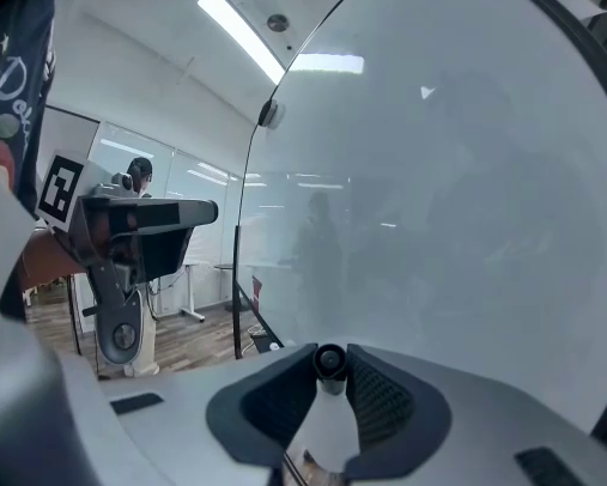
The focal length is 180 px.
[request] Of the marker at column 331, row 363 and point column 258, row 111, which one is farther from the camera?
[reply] Point column 258, row 111.
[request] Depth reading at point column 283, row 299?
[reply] 359mm.
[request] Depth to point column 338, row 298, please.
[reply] 205mm.
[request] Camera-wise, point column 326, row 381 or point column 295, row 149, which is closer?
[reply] Point column 326, row 381.
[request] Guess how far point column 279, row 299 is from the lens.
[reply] 376mm.
